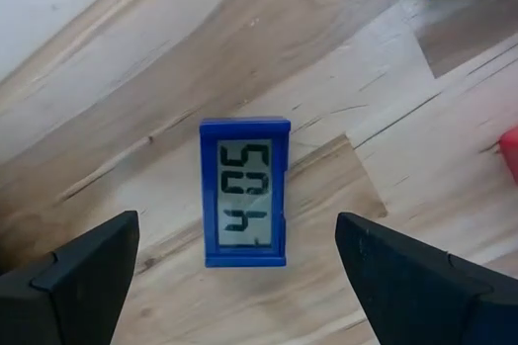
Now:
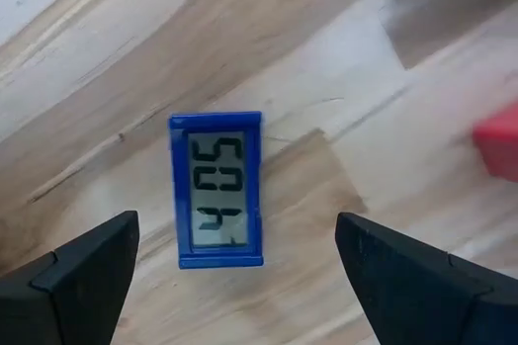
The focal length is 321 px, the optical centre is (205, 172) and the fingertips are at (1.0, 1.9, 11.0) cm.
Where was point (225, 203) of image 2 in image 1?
[251, 206]
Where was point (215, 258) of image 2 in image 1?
[239, 258]
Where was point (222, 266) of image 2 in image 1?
[246, 265]
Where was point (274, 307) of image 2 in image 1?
[293, 303]
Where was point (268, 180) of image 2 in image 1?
[293, 183]
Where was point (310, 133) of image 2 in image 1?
[336, 139]
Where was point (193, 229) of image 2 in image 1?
[219, 230]
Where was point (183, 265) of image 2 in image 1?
[209, 264]
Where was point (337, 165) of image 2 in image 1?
[361, 170]
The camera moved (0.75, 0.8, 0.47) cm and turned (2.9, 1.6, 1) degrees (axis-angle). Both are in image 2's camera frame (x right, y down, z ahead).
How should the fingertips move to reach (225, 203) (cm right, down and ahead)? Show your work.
Match in image 1: (251, 206)
Lens distortion: small
Without the rotation = (251, 206) rotated by (-2.9, -1.6, -1) degrees = (243, 222)
Parallax in y = 222 - 203 = 19 px
Pixels from centre = 222 - 172 = 50 px
Depth = (focal length * move down - pixels from centre * move ahead) / parallax = (321 * 0.8 - 50 * 0.47) / 19 = (256.8 - 23.5) / 19 = 233.3 / 19 = 12.3 cm
Right of the camera = (x - centre x) * depth / focal length = (225 - 205) * 12.3 / 321 = 0.8 cm
Down from the camera = (y - centre y) * depth / focal length = (203 - 172) * 12.3 / 321 = 1.2 cm
Offset = (right, down, depth) - fingertips = (0.8, 1.2, 12.3) - (1.0, 1.9, 11.0) = (-0.2, -0.7, 1.3) cm
Would the fingertips close on that exact spot? no
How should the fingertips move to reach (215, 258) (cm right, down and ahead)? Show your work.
Match in image 1: (239, 258)
Lens distortion: small
Without the rotation = (239, 258) rotated by (-2.9, -1.6, -1) degrees = (232, 275)
Parallax in x = 232 - 215 = 17 px
Pixels from centre = 232 - 205 = 27 px
Depth = (focal length * move right - pixels from centre * move ahead) / parallax = (321 * 0.75 - 27 * 0.47) / 17 = (240.75 - 12.69) / 17 = 228.06 / 17 = 13.4 cm
Right of the camera = (x - centre x) * depth / focal length = (215 - 205) * 13.4 / 321 = 0.4 cm
Down from the camera = (y - centre y) * depth / focal length = (258 - 172) * 13.4 / 321 = 3.6 cm
Offset = (right, down, depth) - fingertips = (0.4, 3.6, 13.4) - (1.0, 1.9, 11.0) = (-0.6, 1.7, 2.4) cm
Would the fingertips close on that exact spot? no
